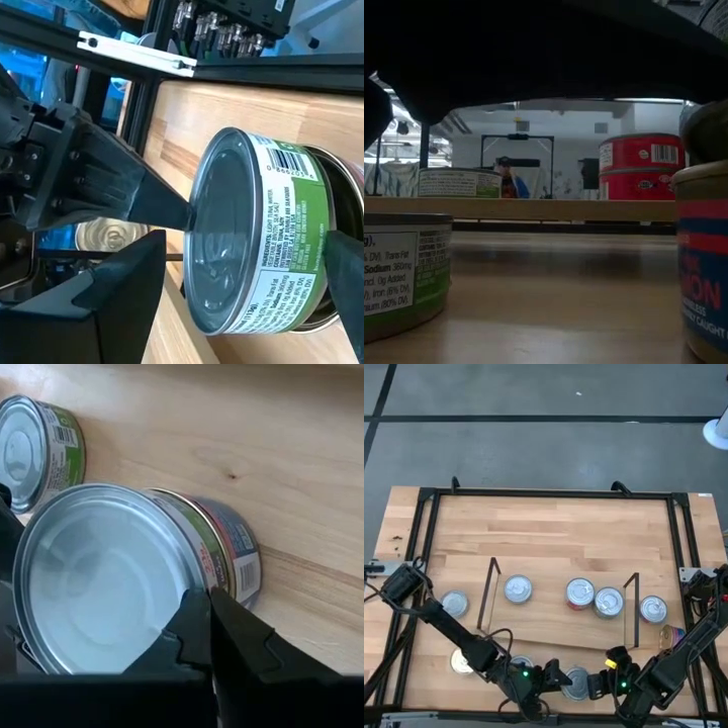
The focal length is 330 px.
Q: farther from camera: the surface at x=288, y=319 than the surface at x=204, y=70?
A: No
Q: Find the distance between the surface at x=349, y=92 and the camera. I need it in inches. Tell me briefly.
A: About 7 inches.
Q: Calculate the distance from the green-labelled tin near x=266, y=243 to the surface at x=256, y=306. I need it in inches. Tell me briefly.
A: About 1 inch, straight-line.
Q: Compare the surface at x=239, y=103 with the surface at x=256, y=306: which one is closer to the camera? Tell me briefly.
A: It's the surface at x=256, y=306.
